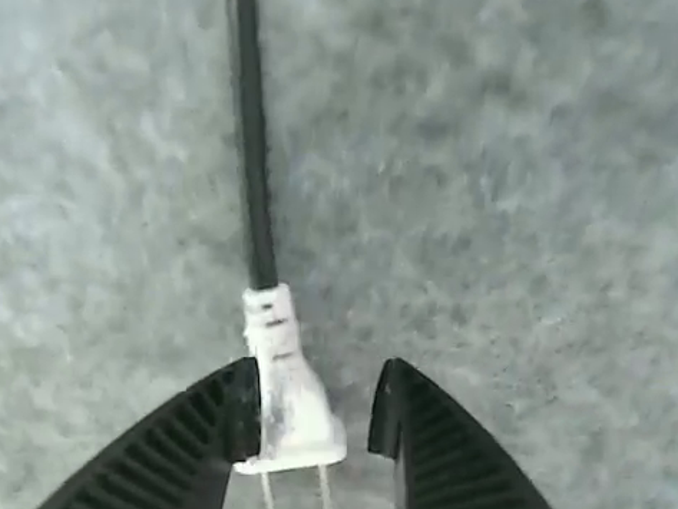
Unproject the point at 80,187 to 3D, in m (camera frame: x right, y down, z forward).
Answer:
(-0.051, -0.013, 0.127)

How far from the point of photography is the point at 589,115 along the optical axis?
12.5 centimetres

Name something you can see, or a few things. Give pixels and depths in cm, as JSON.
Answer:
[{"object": "white two-prong plug", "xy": [291, 415], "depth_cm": 13.2}]

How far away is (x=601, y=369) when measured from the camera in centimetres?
14.3

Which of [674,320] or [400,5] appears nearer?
[400,5]

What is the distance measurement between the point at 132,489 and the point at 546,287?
3.51 inches

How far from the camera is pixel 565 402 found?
0.476 feet

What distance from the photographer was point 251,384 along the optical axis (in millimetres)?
118

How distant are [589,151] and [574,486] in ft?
0.25

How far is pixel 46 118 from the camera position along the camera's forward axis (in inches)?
4.83

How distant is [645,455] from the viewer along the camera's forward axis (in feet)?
0.49

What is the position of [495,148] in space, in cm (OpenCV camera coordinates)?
(2.9, -2.0, 12.7)

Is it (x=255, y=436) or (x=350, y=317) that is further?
(x=350, y=317)

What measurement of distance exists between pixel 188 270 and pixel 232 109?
34mm

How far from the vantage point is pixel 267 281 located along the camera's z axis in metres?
0.13

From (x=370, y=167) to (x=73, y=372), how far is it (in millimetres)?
79

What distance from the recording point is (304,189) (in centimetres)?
12.8
